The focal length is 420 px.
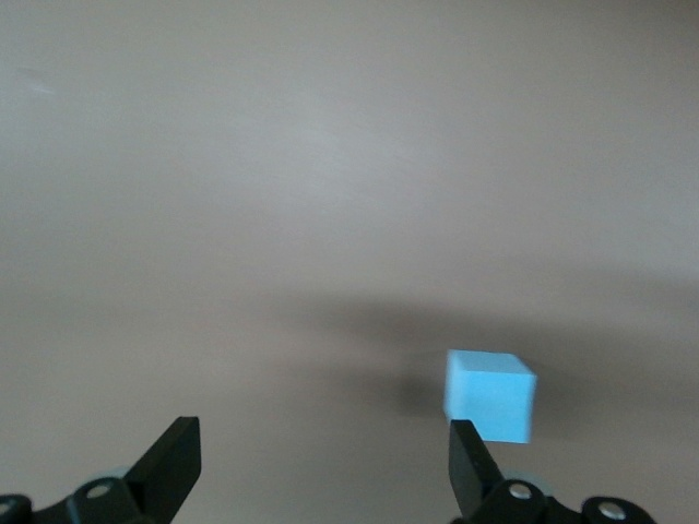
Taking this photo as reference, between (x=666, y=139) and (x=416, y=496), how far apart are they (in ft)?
1.339

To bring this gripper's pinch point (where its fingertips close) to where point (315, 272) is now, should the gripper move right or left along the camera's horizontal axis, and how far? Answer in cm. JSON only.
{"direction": "left", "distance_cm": 2.6}

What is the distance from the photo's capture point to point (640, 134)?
369mm

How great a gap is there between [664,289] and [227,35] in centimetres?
46.0

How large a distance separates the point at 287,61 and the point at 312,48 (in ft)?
0.084

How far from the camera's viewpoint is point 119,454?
1.456ft

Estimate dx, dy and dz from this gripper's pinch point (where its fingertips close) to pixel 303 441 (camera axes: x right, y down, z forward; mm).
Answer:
(-41, 116, 267)

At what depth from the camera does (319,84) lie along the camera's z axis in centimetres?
38.4

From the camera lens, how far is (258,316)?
0.416 m

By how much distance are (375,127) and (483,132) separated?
0.097 m

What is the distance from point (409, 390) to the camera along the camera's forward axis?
1.368 feet

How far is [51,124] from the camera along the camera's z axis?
0.402 metres

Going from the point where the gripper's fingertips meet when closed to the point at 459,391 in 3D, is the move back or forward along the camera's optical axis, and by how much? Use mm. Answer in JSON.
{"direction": "forward", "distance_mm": 196}

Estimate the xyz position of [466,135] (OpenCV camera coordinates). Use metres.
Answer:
(0.103, -0.118, 0.381)

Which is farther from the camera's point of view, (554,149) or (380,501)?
(380,501)

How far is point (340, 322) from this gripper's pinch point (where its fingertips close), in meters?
0.248

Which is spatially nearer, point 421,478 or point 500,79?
point 500,79

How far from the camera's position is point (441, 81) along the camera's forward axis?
1.236 ft

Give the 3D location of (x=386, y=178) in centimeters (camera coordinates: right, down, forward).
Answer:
(3.1, -8.2, 39.1)

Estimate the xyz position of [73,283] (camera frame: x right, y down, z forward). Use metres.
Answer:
(-0.281, 0.017, 0.422)

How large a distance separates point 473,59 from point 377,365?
0.969ft

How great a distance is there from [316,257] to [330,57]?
182mm

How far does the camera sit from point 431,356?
41.1cm

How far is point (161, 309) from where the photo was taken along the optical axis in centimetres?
42.1

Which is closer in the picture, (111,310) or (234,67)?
(234,67)
